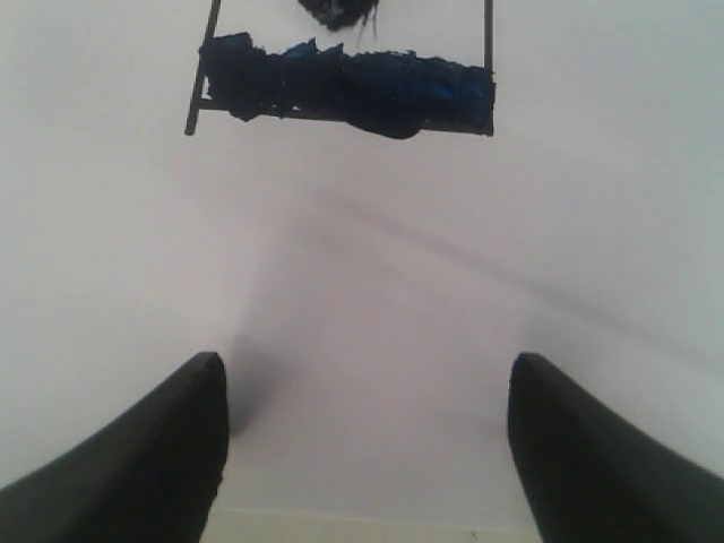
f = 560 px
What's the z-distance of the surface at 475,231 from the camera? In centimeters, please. 14.5 centimeters.
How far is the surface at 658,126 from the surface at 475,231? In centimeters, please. 6.1 centimeters.
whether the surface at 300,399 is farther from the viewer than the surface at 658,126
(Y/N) N.
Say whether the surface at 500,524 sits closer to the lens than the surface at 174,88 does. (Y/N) Y.
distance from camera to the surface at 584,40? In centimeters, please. 16.4 centimeters.
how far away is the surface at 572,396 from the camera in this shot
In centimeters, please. 9.5 centimeters.
